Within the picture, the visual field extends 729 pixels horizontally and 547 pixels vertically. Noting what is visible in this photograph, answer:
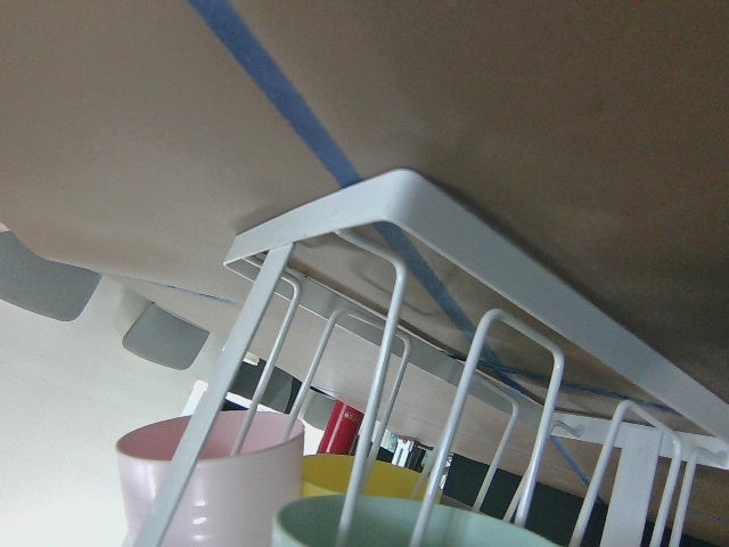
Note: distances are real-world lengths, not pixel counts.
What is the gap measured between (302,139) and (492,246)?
5.7cm

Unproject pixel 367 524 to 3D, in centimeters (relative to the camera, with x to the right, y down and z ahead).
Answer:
(0.1, 7.7, 16.3)

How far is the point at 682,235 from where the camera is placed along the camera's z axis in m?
0.115

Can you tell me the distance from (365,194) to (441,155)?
0.086 ft

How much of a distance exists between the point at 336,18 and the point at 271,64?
2.4 centimetres

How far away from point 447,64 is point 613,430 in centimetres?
17.4

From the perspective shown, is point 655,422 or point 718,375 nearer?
point 718,375

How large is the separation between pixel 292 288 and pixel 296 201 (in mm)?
78

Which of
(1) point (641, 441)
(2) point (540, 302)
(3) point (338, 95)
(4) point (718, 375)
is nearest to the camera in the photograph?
(3) point (338, 95)

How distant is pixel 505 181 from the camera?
0.396 ft

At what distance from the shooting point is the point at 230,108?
0.135 metres

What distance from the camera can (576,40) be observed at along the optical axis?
79mm

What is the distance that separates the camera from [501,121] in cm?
10.2

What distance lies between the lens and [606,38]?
0.253 ft

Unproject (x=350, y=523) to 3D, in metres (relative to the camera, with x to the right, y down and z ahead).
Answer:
(-0.004, 0.068, 0.145)

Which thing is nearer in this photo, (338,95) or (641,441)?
(338,95)

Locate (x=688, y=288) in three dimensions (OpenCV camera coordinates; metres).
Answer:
(0.083, 0.003, 0.135)

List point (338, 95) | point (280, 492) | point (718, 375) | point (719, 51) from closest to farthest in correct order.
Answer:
1. point (719, 51)
2. point (338, 95)
3. point (718, 375)
4. point (280, 492)

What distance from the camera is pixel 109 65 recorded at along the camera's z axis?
0.446ft

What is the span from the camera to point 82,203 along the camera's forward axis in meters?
0.275

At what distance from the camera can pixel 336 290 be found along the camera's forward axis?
256 mm

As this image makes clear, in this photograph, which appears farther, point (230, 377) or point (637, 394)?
point (637, 394)
